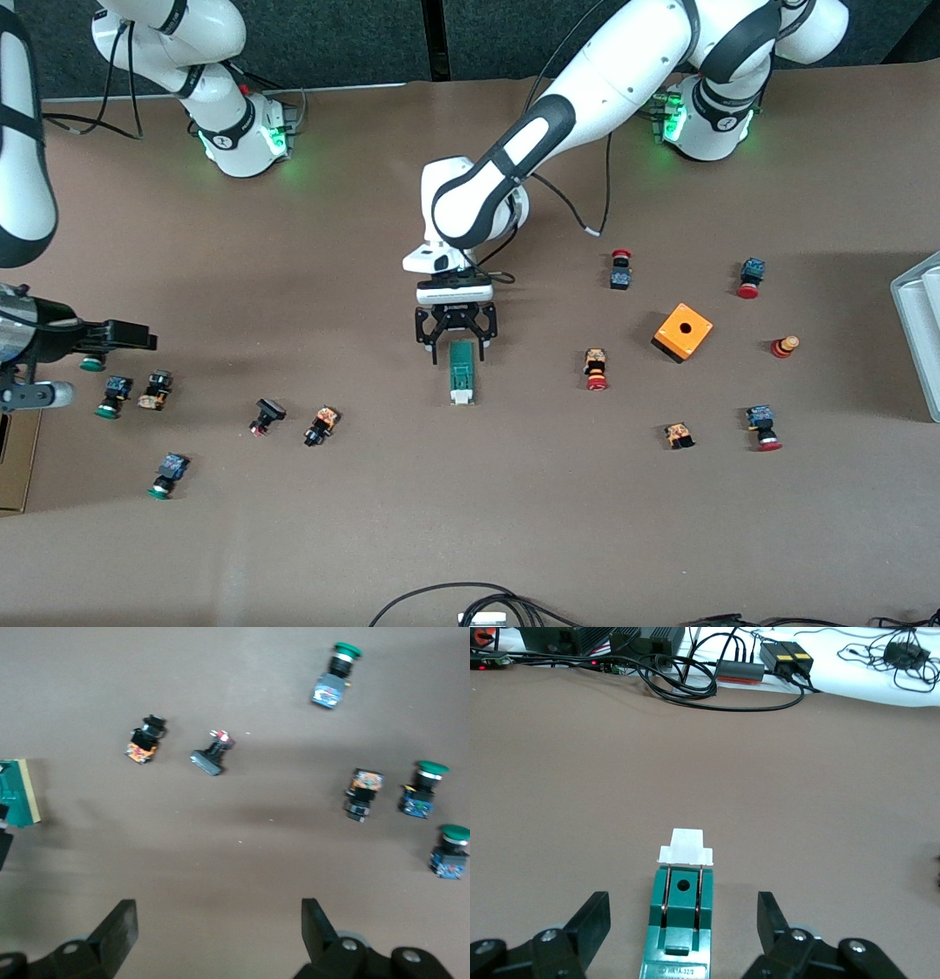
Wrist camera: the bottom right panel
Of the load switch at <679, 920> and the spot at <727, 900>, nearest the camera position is the load switch at <679, 920>.
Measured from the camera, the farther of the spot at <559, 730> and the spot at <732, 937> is the spot at <559, 730>.
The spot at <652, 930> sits 187 mm from the camera.
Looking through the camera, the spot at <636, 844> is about 271 mm away.
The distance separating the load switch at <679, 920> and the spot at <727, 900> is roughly 62 mm.
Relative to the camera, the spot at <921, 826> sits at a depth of 314 mm.
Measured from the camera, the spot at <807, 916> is 234 mm away.
